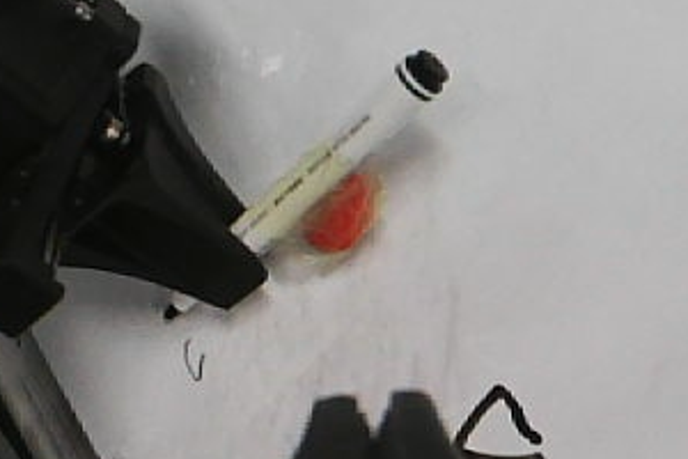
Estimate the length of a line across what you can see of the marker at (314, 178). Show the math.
True size ≈ 9.0 cm
Opposite edges: (245, 245), (439, 60)
Size in the image = sqrt((439 - 245)^2 + (245 - 60)^2) = 268 px
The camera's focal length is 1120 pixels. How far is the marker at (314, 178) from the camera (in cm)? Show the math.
Depth = focal length * true size / size in the image = 1120 * 9.0 / 268 = 37.6 cm
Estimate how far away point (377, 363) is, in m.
0.366
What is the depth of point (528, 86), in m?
0.374
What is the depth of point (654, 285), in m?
0.335
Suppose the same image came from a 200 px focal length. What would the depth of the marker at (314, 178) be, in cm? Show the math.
Depth = focal length * true size / size in the image = 200 * 9.0 / 268 = 6.7 cm
